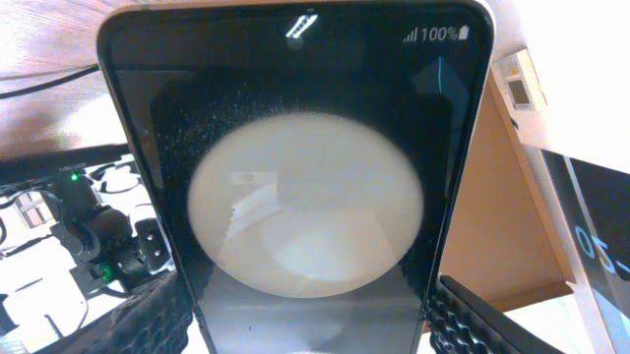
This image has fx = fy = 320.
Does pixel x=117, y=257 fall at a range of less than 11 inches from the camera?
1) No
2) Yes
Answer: 1)
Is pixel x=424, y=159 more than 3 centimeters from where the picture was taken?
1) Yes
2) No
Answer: 1)
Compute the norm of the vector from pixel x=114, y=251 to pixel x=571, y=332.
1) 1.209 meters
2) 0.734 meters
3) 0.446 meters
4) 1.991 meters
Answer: 1)
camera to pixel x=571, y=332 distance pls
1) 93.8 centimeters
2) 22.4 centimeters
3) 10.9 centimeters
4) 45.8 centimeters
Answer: 1)
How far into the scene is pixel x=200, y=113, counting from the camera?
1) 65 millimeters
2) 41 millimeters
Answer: 1)
